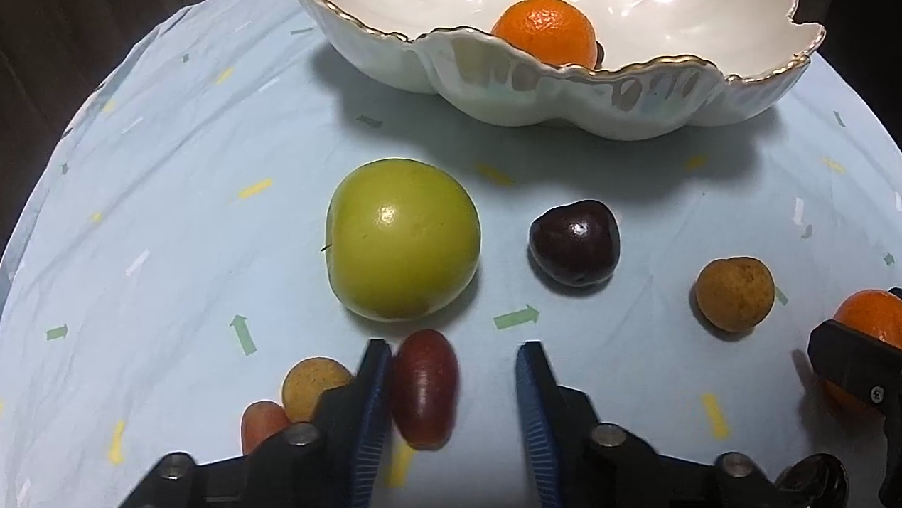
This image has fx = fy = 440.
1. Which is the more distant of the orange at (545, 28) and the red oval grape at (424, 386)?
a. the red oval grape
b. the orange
b
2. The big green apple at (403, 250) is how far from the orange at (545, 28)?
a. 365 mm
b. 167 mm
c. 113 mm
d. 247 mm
c
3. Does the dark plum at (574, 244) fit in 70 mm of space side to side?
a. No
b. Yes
b
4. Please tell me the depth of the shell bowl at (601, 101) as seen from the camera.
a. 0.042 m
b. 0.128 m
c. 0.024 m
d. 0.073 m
b
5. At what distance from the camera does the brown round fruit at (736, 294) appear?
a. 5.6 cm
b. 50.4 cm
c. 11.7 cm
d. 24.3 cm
c
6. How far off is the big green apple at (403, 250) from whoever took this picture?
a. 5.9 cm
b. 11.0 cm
b
